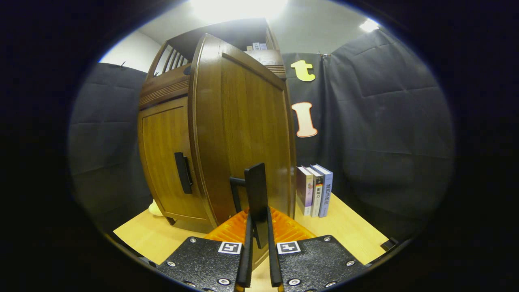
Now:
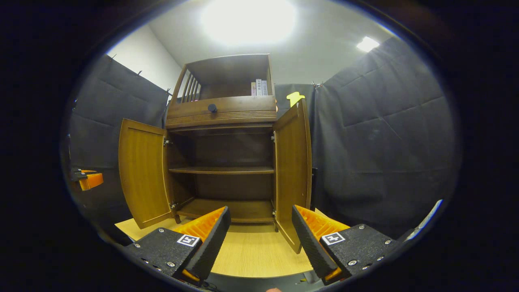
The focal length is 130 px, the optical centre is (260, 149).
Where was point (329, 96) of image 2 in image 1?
[340, 64]
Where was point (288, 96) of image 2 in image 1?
[292, 65]
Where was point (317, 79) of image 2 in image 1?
[324, 49]
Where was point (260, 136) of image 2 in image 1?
hidden
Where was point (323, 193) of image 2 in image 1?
[342, 176]
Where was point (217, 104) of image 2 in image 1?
hidden
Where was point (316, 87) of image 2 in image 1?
[323, 56]
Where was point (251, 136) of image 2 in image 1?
hidden
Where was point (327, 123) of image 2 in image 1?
[341, 93]
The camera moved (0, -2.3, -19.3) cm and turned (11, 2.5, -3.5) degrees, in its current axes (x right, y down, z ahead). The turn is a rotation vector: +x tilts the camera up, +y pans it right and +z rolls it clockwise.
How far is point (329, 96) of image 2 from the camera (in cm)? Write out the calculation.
Same point in image 1: (340, 64)
Lens distortion: too large to triangulate
Estimated depth ≈ 106.9 cm
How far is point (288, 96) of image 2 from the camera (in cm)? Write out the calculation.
Same point in image 1: (292, 65)
Lens distortion: too large to triangulate
Estimated depth ≈ 140.4 cm
